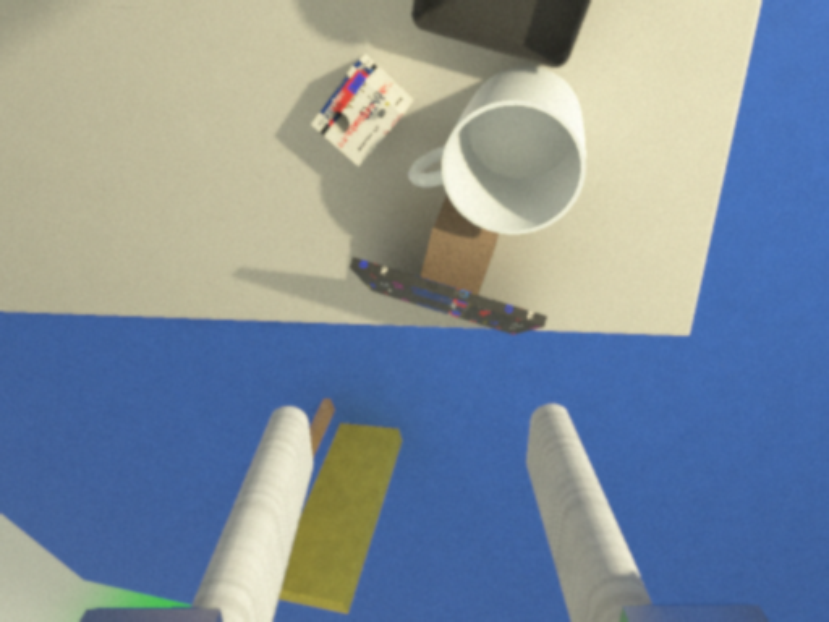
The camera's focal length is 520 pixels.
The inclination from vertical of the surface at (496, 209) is 1 degree.
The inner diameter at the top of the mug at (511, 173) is 9.1 centimeters.
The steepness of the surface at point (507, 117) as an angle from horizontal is 0 degrees.
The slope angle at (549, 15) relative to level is 0 degrees.
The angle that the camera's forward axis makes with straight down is 43 degrees.
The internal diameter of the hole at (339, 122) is 1.8 centimeters.
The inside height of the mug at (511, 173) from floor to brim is 8.0 centimeters.
